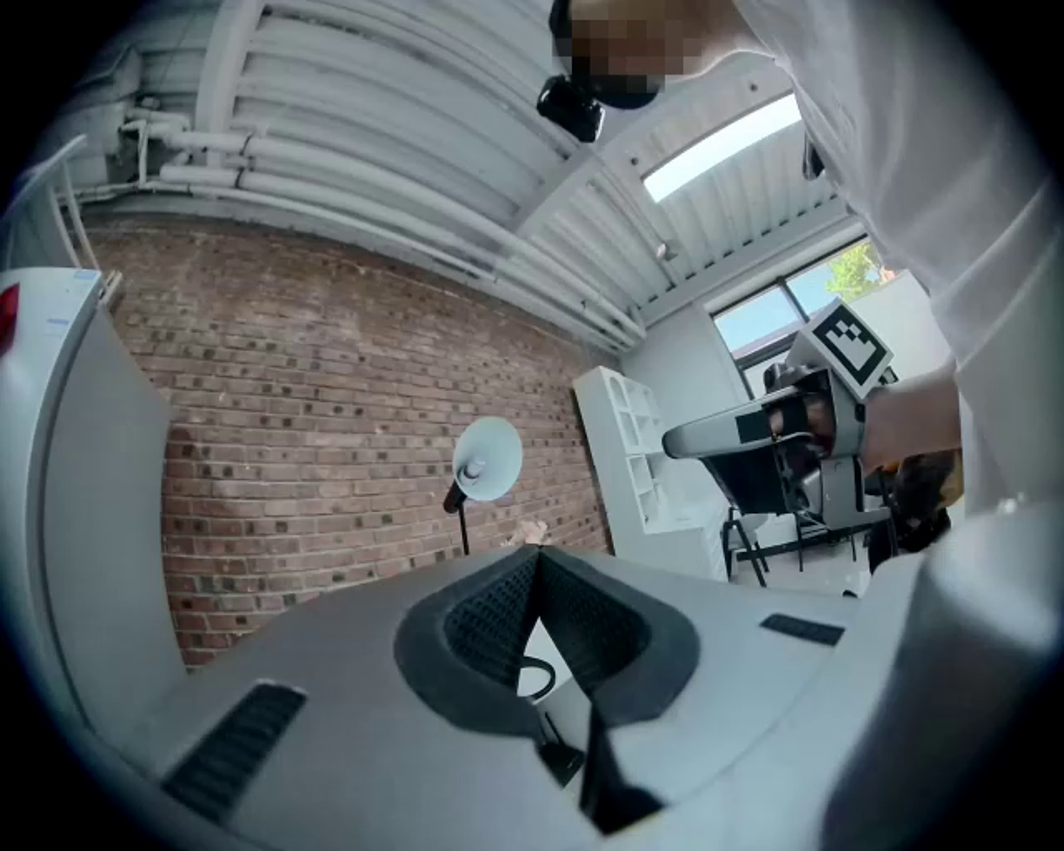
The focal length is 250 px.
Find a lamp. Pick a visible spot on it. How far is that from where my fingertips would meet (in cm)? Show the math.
Where the fingertips would meet: pixel (551, 538), depth ≈ 11.0 cm
Lamp: pixel (486, 462), depth ≈ 49.8 cm
Forward = object depth − fingertip depth = 49.8 − 11.0 = 38.8 cm
Right of the fingertips ≈ -10.4 cm
Down from the fingertips ≈ 2.6 cm
Total distance = √(forward² + right² + down²) = √(38.8² + (-10.4)² + 2.6²) = 40.3 cm
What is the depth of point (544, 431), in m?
1.58
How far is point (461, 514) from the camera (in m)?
0.56
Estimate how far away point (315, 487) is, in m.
0.68
